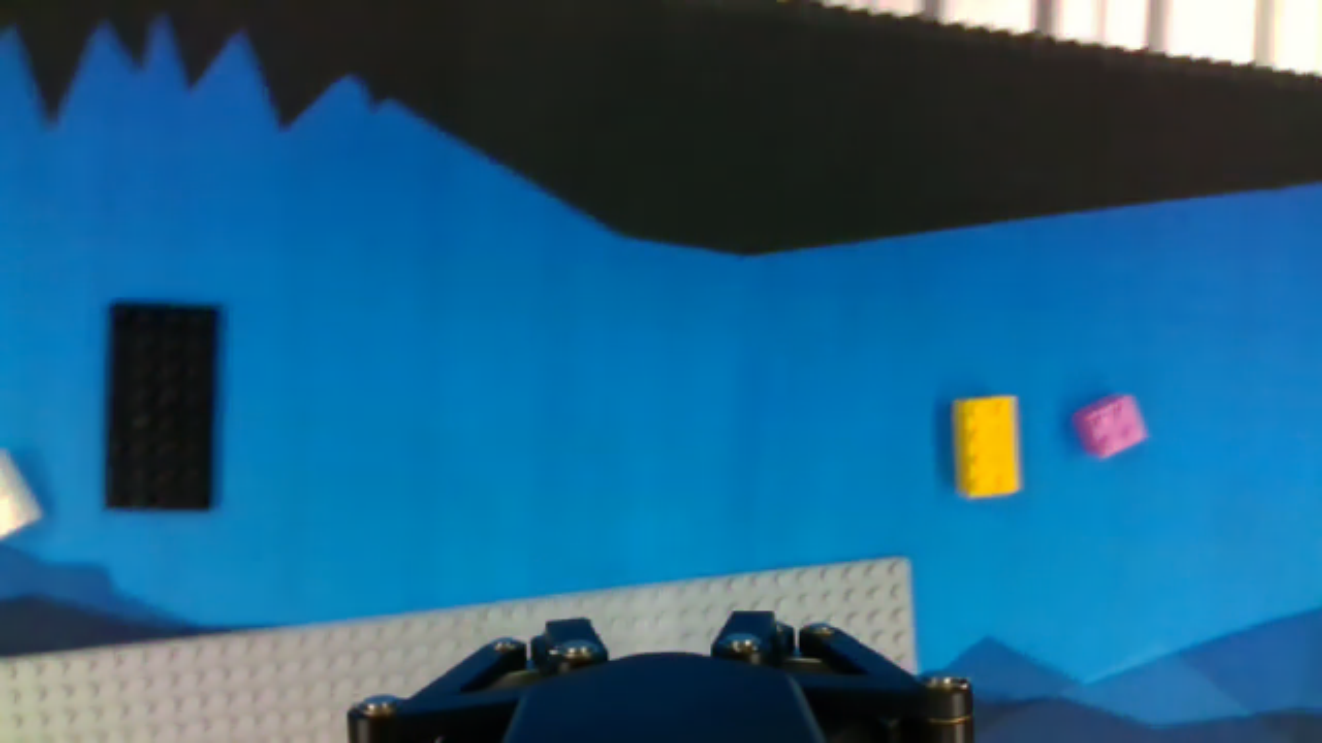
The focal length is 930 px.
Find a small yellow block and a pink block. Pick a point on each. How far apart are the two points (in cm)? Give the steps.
Small yellow block: pixel (984, 413), depth ≈ 31.1 cm
Pink block: pixel (1108, 422), depth ≈ 31.6 cm
Gap across the image ≈ 4.3 cm
Depth gap = 31.6 − 31.1 = 0.5 cm
Distance = √(gap across the image² + depth gap²) = √(4.3² + 0.5²) = 4.3 cm
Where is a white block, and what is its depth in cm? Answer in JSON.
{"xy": [21, 512], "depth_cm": 28.4}
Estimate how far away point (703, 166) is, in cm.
30.3
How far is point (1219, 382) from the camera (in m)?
0.325
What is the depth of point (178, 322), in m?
0.288
